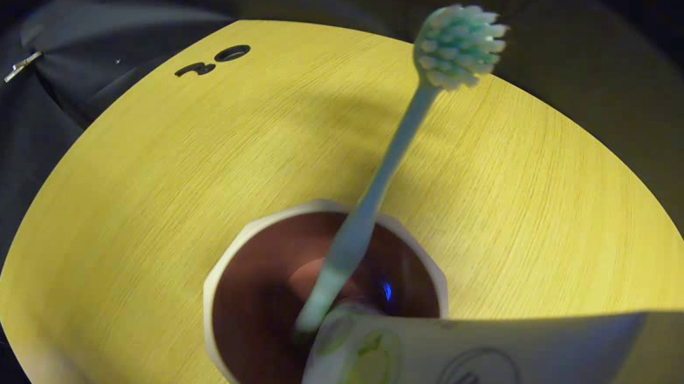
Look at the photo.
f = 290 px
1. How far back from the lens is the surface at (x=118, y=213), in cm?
About 22 cm
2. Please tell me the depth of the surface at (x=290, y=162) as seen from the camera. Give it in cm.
About 23 cm
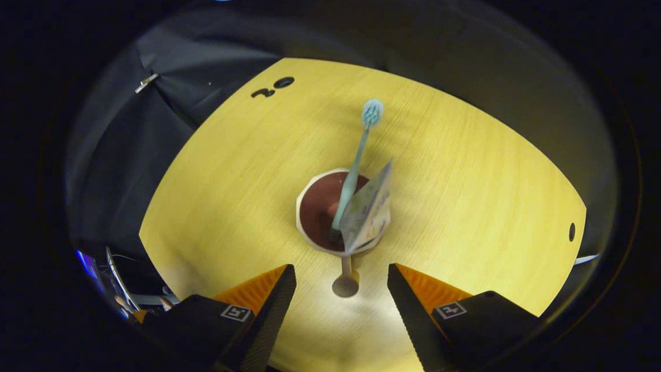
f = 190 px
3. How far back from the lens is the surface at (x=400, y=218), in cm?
About 23 cm
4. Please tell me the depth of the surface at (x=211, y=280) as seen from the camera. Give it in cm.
About 24 cm
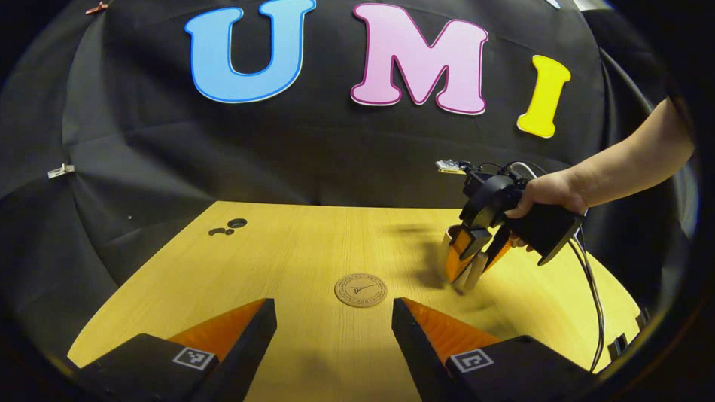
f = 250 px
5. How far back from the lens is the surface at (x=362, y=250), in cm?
About 48 cm
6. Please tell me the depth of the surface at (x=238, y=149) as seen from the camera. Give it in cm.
About 55 cm
